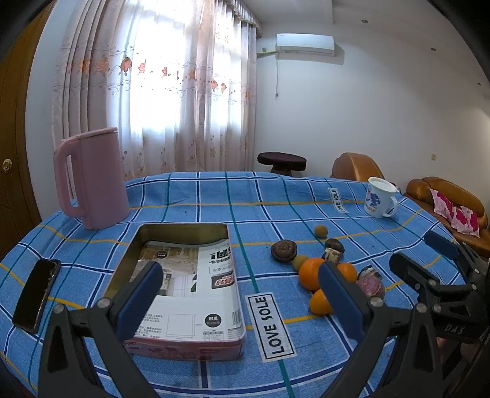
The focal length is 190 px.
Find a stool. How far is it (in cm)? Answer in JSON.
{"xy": [282, 162], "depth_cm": 206.6}
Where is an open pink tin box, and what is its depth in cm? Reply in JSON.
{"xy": [187, 285], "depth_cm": 23.2}
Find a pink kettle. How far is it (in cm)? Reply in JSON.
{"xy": [92, 179], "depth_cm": 29.5}
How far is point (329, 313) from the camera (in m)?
0.19
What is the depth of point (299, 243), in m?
0.33
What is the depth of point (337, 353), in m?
0.14
